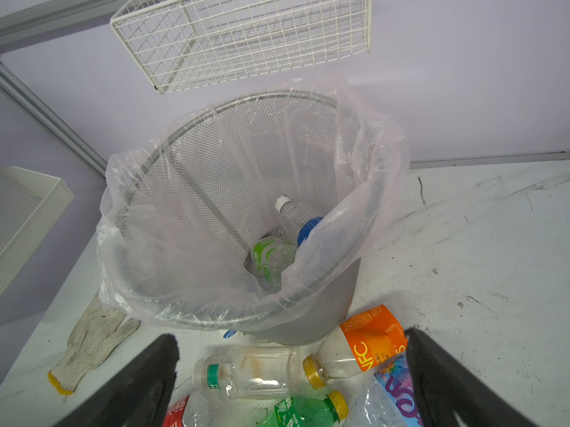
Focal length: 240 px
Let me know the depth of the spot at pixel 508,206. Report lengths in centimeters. Somewhere near 43.4 cm.
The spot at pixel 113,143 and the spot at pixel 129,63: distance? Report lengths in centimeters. Approximately 27.1 cm.
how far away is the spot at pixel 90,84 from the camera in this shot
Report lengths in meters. 0.515 m.
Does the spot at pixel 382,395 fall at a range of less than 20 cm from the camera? No
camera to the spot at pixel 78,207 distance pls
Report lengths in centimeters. I'd estimate 67.0 cm.
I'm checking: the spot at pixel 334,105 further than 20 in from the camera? No
